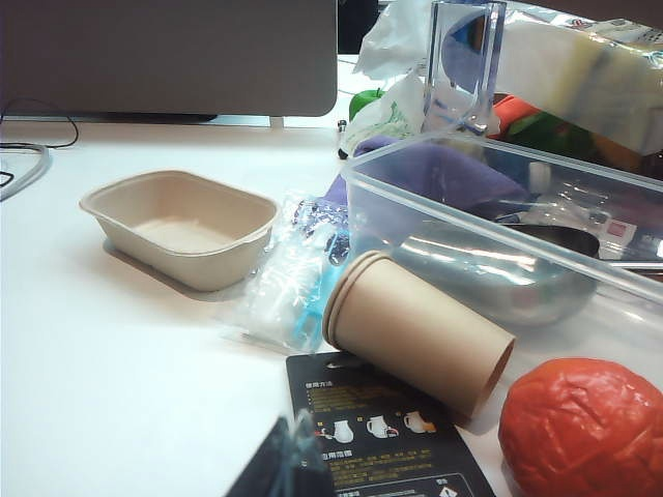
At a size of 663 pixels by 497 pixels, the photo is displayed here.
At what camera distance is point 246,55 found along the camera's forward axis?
28.08 inches

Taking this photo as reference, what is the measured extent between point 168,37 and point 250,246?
1.613ft

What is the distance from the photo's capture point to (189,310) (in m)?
0.37

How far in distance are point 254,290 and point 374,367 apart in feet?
0.33

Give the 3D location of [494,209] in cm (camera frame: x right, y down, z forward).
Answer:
(14.1, -3.7, 43.2)

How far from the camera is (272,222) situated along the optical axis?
39.2 cm

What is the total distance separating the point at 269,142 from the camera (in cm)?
71.3

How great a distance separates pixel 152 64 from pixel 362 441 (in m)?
0.68

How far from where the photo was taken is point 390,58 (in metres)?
0.47

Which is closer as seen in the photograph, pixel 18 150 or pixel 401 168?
pixel 401 168

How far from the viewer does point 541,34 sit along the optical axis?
1.319ft

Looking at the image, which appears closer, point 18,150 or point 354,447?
point 354,447

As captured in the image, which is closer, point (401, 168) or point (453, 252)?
point (453, 252)

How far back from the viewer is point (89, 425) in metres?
0.28

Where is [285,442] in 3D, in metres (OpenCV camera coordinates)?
(-0.031, 0.107, 0.262)

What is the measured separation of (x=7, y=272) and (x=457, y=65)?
438 mm

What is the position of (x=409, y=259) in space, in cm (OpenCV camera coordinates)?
(4.9, 0.7, 33.2)

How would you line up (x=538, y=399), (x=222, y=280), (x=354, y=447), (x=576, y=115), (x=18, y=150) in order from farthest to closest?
(x=18, y=150) → (x=576, y=115) → (x=222, y=280) → (x=354, y=447) → (x=538, y=399)

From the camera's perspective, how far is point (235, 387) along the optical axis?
30.0 cm

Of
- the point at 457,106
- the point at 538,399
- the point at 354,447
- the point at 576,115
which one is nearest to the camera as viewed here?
the point at 538,399

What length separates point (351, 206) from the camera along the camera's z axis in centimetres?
35.3

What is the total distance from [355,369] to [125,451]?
0.14 metres

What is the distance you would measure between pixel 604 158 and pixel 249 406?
16.10 inches
